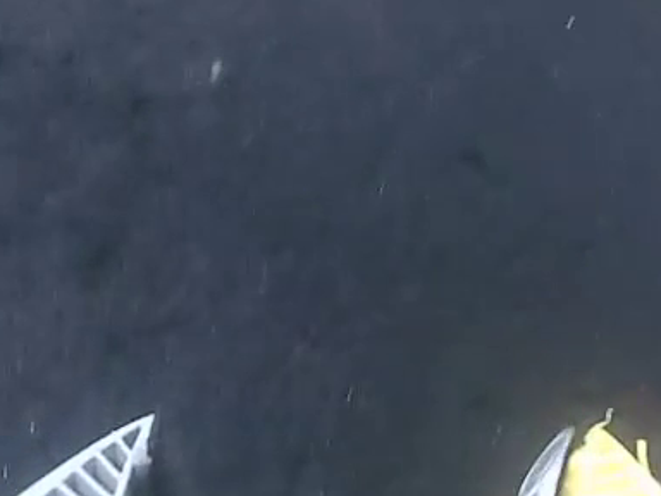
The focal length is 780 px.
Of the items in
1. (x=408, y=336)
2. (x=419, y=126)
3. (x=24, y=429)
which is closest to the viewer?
(x=24, y=429)

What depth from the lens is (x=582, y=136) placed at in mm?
326

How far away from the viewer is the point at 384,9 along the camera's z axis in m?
0.341

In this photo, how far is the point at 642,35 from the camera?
1.245 feet

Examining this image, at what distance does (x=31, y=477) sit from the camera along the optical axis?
0.190m

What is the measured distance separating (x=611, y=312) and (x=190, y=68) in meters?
0.172

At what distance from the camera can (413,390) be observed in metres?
0.237

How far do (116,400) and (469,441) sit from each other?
0.103 m

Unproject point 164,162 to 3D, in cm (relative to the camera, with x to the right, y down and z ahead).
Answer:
(-5.6, -2.9, 26.1)

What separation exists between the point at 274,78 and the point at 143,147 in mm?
63

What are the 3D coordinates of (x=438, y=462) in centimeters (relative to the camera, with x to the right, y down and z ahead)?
(3.0, 6.1, 22.5)

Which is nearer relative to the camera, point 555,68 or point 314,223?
point 314,223

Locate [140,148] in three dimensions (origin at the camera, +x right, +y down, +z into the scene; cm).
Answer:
(-6.4, -3.4, 26.2)

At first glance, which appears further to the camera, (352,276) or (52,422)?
(352,276)

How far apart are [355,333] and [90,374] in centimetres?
8.1

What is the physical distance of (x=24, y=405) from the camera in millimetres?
200

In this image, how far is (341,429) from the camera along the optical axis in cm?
22.2

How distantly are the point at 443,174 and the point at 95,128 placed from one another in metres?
0.125

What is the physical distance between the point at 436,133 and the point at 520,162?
34 millimetres

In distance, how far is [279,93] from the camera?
295 millimetres

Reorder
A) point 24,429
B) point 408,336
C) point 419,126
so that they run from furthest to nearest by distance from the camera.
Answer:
point 419,126 > point 408,336 > point 24,429

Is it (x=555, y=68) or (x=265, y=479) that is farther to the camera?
(x=555, y=68)

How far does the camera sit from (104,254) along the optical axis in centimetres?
23.4
